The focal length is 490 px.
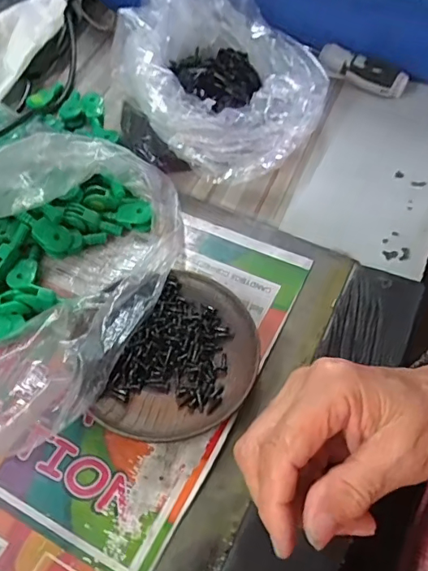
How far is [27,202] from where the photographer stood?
0.351 meters

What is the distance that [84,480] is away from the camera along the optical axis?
0.848 feet

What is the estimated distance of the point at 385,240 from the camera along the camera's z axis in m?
0.376

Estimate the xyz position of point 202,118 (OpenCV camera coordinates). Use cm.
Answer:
(-1.0, -12.0, 37.8)

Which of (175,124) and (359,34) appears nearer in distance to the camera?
(175,124)

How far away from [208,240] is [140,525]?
20.7 cm

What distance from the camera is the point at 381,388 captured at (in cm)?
22.1

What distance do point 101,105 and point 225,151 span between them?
5.53 inches

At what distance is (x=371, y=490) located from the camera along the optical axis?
0.663 ft

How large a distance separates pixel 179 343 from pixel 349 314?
0.111 meters

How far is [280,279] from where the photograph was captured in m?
0.350

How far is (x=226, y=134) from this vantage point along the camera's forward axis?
0.384 m

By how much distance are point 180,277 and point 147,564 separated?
17.7 centimetres

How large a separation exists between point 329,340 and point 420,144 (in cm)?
21.7

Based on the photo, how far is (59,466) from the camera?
10.33 inches

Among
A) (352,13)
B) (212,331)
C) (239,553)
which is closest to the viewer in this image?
(239,553)

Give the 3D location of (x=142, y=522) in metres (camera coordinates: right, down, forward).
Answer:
(-0.038, 0.127, 0.245)

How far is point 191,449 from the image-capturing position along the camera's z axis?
27.0cm

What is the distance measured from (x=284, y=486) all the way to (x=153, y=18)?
400 mm

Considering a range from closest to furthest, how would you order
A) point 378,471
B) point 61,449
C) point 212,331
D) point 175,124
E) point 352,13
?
point 378,471 → point 61,449 → point 212,331 → point 175,124 → point 352,13

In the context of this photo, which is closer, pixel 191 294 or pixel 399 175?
pixel 191 294

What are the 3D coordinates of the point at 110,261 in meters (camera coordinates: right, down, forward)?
(-0.077, -0.016, 0.356)

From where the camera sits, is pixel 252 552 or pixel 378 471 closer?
pixel 378 471
